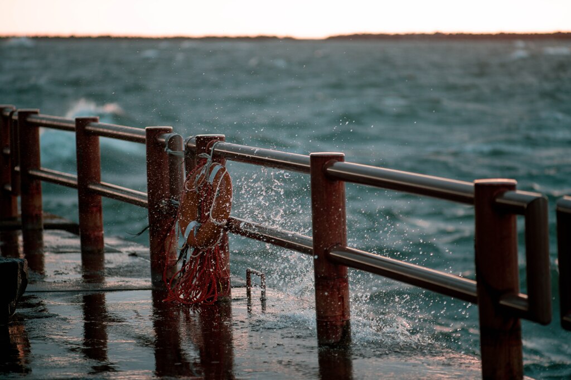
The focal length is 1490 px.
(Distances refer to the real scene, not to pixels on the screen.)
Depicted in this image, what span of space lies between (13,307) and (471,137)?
2503 inches

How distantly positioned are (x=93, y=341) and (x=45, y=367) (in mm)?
787

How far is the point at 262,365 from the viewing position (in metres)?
6.55

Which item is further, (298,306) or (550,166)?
(550,166)

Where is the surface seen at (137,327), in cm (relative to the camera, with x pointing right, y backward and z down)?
(-77, -776, 72)

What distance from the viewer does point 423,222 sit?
1303 inches

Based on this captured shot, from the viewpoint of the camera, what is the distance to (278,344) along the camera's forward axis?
7.19 meters

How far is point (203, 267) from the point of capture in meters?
8.51

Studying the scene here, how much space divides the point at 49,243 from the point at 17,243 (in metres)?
0.29

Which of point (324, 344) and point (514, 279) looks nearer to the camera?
point (514, 279)

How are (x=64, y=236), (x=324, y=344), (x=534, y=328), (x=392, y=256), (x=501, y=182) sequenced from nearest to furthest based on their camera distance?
(x=501, y=182) → (x=324, y=344) → (x=64, y=236) → (x=534, y=328) → (x=392, y=256)

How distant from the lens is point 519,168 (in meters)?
49.0

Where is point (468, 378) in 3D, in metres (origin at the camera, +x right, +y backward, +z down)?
(0.76, -6.20, 0.79)

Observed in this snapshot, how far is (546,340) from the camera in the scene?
1890 cm

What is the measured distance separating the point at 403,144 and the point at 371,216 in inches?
1238

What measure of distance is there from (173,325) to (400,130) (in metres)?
66.8

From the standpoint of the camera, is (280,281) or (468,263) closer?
(280,281)

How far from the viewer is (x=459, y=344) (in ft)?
58.8

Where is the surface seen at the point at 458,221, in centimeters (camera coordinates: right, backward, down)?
(388, -3331, 71)

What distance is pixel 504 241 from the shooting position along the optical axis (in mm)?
5294

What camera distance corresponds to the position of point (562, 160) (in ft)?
169

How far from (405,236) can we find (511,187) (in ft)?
79.7

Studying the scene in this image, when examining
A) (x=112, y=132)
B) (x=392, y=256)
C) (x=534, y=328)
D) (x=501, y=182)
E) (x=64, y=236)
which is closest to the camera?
(x=501, y=182)
